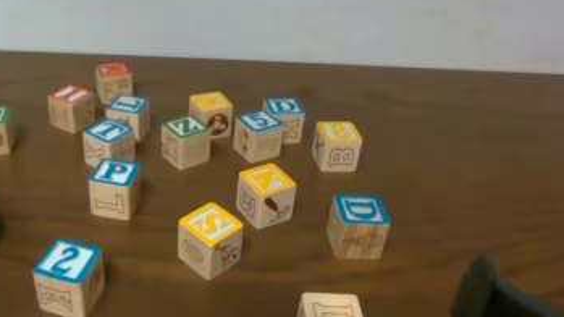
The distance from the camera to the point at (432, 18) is 23.9 inches.
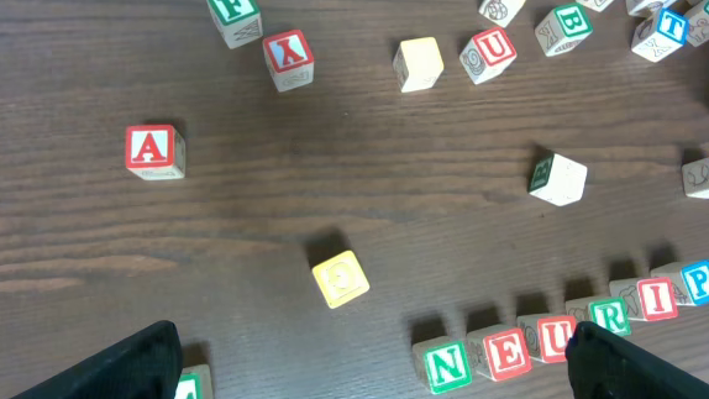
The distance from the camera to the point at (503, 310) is 12.2 inches.
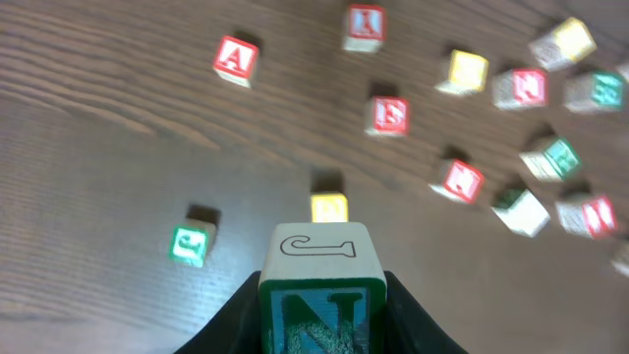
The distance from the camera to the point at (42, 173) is 11.2 inches.
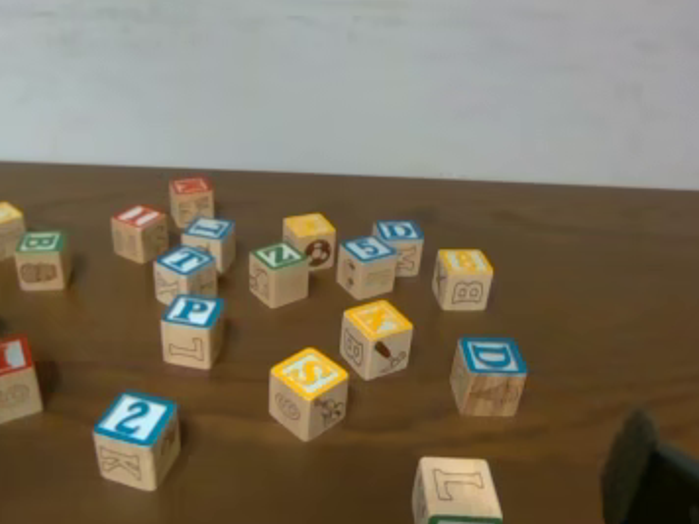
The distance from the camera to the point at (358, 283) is 16.8 inches.
